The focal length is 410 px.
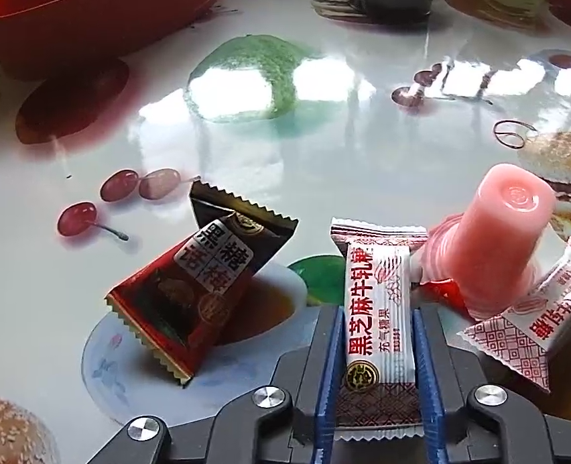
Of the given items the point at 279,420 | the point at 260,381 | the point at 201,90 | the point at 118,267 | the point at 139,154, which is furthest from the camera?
the point at 201,90

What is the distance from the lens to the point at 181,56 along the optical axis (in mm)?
241

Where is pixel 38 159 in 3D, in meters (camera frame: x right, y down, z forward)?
(-0.138, -0.036, 0.195)

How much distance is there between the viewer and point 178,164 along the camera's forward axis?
0.184 m

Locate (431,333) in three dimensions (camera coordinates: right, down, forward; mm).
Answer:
(37, 27, 100)

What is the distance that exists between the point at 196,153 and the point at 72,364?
0.350 feet

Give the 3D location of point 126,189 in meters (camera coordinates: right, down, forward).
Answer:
(-0.073, -0.018, 0.177)

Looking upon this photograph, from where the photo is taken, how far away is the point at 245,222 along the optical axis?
0.434ft

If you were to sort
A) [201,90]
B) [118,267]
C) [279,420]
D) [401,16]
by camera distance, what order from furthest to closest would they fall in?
[401,16]
[201,90]
[118,267]
[279,420]

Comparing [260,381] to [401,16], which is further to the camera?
[401,16]

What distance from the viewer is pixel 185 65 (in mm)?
233

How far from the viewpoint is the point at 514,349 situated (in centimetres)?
10.6

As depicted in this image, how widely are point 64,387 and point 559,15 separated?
0.449m

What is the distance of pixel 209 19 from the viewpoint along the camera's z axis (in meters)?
0.272

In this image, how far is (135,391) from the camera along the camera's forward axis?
4.91 inches

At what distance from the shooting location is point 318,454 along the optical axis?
7.2 centimetres

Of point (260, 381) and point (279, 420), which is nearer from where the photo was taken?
point (279, 420)

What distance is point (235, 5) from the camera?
0.932ft

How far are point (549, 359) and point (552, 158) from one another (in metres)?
0.108

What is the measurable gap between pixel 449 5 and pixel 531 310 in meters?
0.276

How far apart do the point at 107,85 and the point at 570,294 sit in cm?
26.2

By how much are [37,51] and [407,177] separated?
0.252 meters

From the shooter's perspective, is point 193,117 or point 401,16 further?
point 401,16
